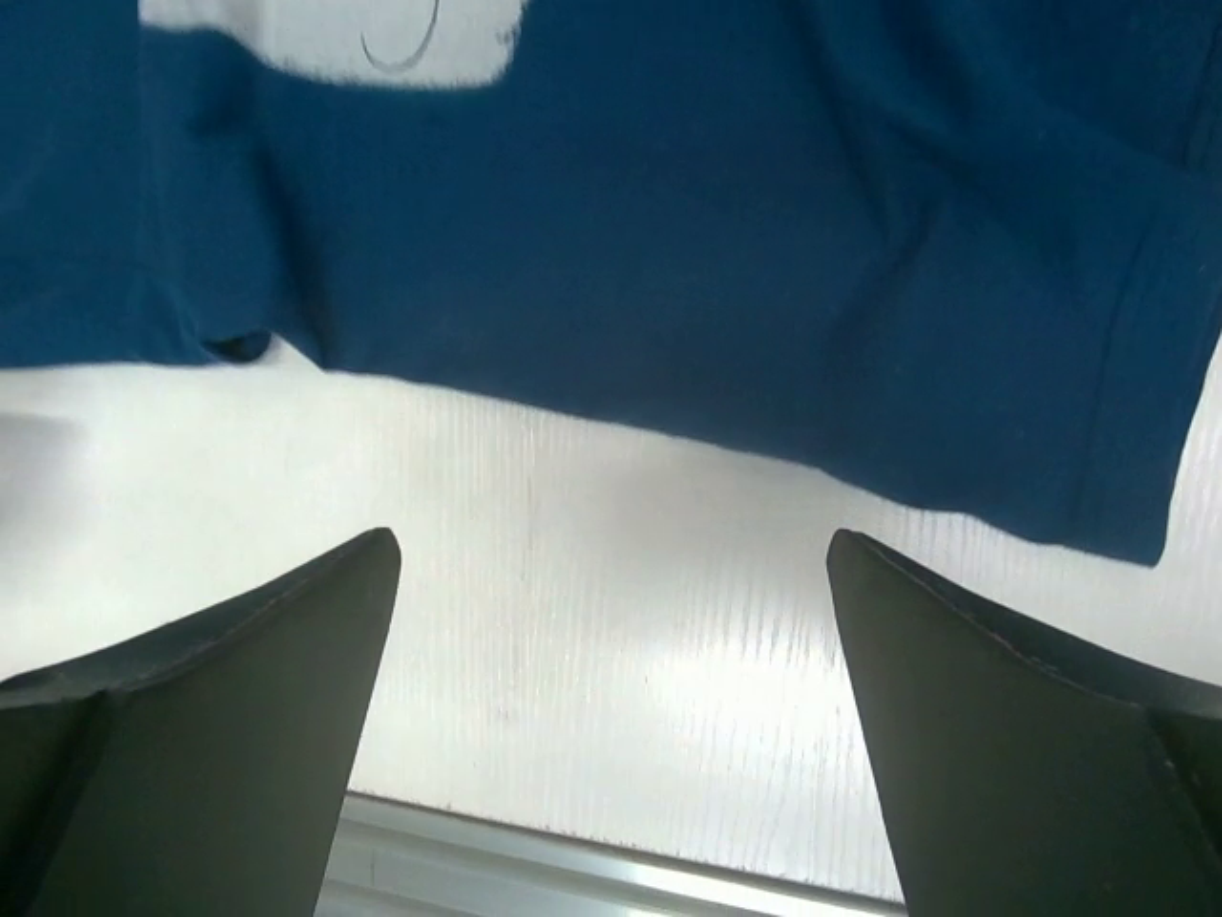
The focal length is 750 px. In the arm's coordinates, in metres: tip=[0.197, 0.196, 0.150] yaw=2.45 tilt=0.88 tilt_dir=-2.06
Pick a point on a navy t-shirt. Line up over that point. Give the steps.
Navy t-shirt: pixel (888, 243)
Going straight down, the gripper lands at: (698, 505)
Gap right in the image ≈ 0.067 m
Gap up in the image ≈ 0.093 m
Image right, in the arm's axes = (cos(yaw), sin(yaw)) = (cos(2.45), sin(2.45)) = (-0.770, 0.638)
Image up, in the arm's axes = (-sin(yaw), cos(yaw)) = (-0.638, -0.770)
Move = gap right × image right + gap up × image up = 0.067 × (-0.770, 0.638) + 0.093 × (-0.638, -0.770) = (-0.111, -0.029) m
Goal = tip + move = (0.197, 0.196) + (-0.111, -0.029) = (0.086, 0.167) m
Length of the move = √((-0.111)² + (-0.029)²) = 0.115 m
Already lined up (within 0.02 m)? 0.115 ≥ 0.02, so no
